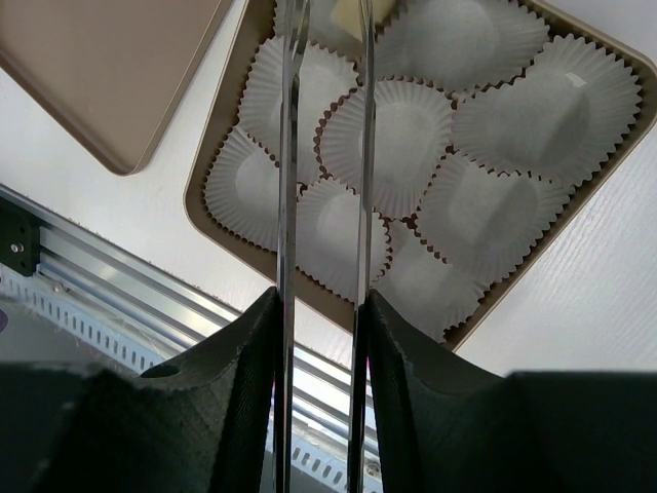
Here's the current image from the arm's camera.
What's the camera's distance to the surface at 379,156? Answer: 230 mm
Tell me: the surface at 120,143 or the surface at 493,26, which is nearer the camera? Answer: the surface at 493,26
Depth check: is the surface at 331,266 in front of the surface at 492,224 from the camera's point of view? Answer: no
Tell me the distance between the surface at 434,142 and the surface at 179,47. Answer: 189 mm
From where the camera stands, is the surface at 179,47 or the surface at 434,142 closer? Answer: the surface at 434,142
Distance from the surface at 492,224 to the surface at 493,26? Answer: 96 mm
